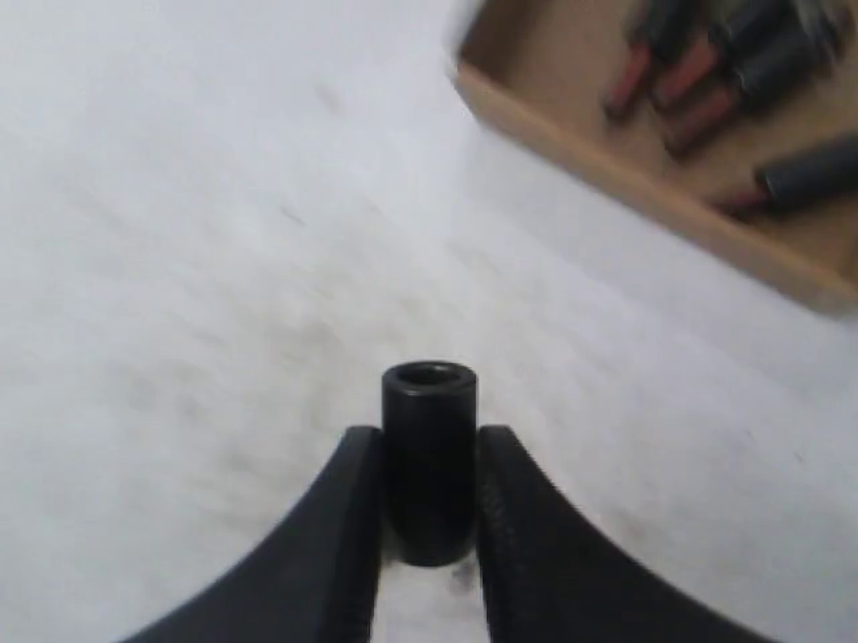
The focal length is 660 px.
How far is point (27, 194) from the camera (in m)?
0.41
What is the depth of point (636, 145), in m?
0.29
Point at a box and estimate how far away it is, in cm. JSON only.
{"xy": [642, 188], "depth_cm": 27.4}
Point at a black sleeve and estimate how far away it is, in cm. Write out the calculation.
Position in the image: (429, 462)
Opposite edges: (429, 361), (429, 567)
Apparent span = 567 - 361 = 206 px
Real span ≈ 3.5 cm
Depth = focal length · real span / apparent span = 660 · 3.5 / 206 = 11.2 cm
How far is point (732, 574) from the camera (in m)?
0.26
